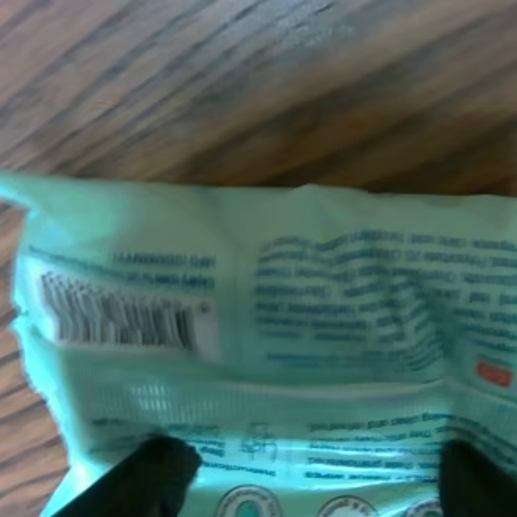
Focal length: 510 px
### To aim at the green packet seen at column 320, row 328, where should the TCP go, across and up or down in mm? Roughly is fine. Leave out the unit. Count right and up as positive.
[+1, +30]

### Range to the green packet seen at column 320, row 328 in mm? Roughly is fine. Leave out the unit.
81

